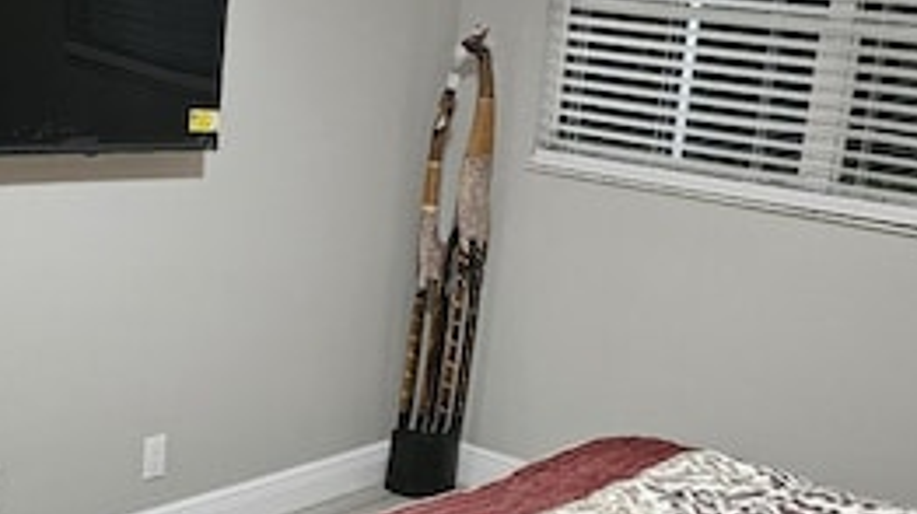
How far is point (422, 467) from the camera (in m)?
4.605
